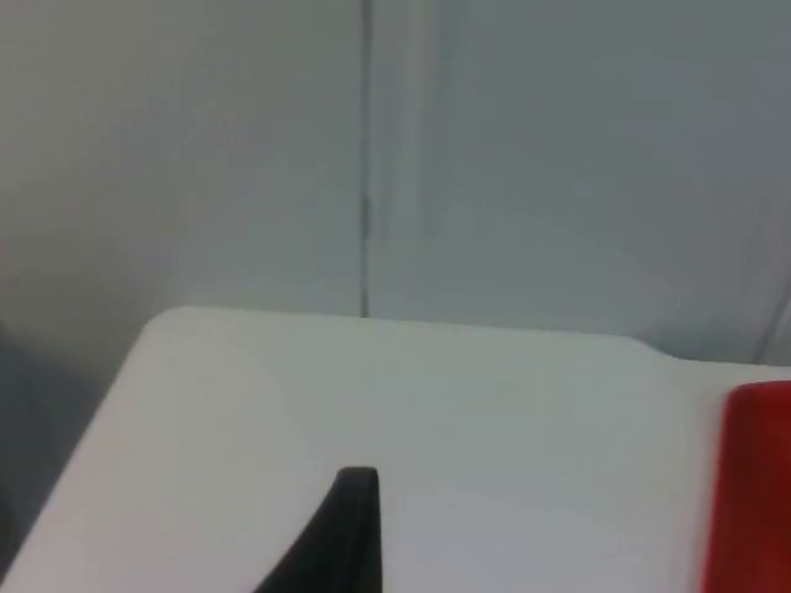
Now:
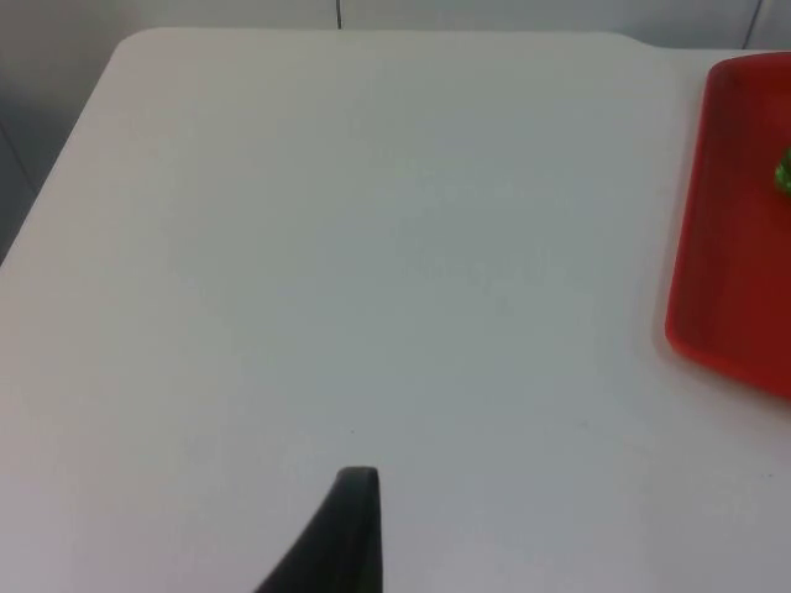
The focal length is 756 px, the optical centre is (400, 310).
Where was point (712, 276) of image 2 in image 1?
out of view
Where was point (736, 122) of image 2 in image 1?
[755, 457]
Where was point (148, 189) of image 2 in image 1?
[157, 505]
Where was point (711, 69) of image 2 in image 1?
[729, 394]
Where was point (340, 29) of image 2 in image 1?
[363, 316]
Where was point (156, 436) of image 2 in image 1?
out of view
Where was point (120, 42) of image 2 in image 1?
[147, 319]
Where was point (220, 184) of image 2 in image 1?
[230, 502]
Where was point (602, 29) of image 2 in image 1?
[618, 332]
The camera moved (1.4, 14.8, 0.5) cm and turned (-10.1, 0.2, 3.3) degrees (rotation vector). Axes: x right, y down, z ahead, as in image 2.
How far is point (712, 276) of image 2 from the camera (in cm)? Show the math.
In image 1: out of view, so can't triangulate
Depth: about 52.3 cm
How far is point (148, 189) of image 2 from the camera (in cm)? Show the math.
In image 1: (157, 505)
Lens distortion: small
With the camera's turn undone = (157, 505) rotated by (10.1, -0.2, -3.3) degrees = (169, 381)
Disparity in y = 381 - 189 = 192 px
Pixels from centre = 381 - 310 = 71 px
Depth = (focal length * move down - pixels from centre * move ahead) / disparity = (756 * 14.8 - 71 * 0.5) / 192 = (11188.8 - 35.5) / 192 = 11153.3 / 192 = 58.1 cm
